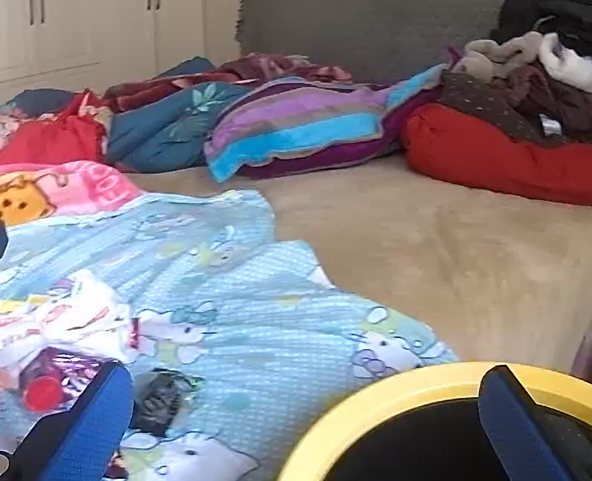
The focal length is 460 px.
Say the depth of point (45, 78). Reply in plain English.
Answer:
The range from the camera to point (45, 78) is 96.4 in.
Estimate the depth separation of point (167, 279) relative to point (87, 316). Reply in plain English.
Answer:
The camera's distance to point (167, 279) is greater than its distance to point (87, 316) by 6.0 in.
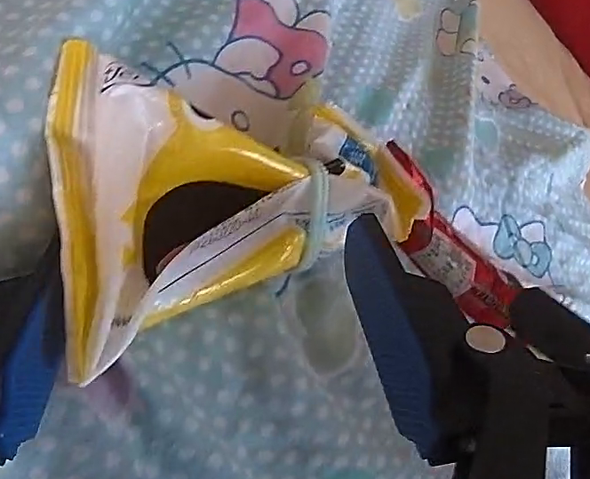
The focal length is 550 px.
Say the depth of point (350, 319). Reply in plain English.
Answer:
The range from the camera to point (350, 319) is 6.4 in.
